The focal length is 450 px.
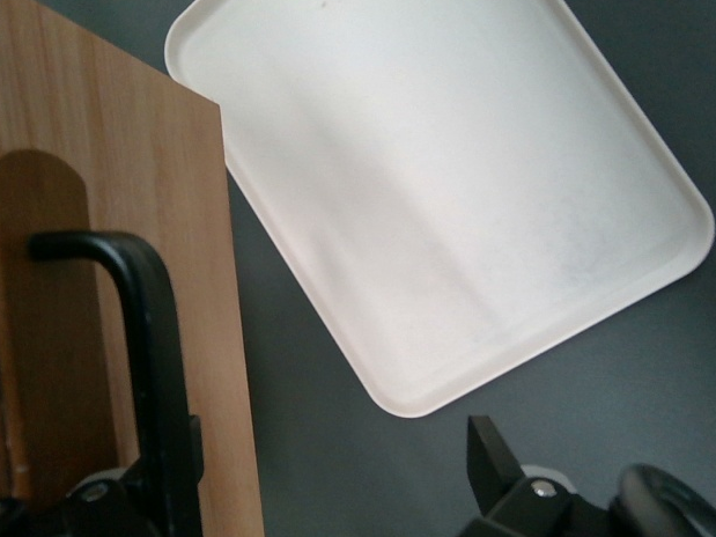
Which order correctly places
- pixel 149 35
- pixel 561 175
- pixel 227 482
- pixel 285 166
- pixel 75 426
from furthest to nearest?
pixel 149 35
pixel 285 166
pixel 561 175
pixel 227 482
pixel 75 426

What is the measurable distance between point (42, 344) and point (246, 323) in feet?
0.913

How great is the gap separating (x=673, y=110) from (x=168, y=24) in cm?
40.4

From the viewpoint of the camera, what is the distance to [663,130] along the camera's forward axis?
0.298 metres

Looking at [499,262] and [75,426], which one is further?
[499,262]

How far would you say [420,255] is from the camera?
34.6 cm

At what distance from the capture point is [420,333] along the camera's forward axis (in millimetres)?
351

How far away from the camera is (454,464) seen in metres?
0.355

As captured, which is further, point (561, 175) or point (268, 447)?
point (268, 447)

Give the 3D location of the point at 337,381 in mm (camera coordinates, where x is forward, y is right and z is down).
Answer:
(375, -18, 95)

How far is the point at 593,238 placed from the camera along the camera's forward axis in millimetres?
314

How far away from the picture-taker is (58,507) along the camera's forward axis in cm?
9.5

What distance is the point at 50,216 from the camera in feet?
0.405

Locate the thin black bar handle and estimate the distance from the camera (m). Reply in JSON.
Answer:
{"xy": [146, 339], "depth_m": 0.102}

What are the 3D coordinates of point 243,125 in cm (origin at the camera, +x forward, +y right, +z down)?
(37.5, -9.7, -12.0)

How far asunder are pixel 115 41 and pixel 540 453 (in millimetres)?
506

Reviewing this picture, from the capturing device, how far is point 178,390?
0.110 m

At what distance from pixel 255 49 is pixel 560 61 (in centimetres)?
23.7
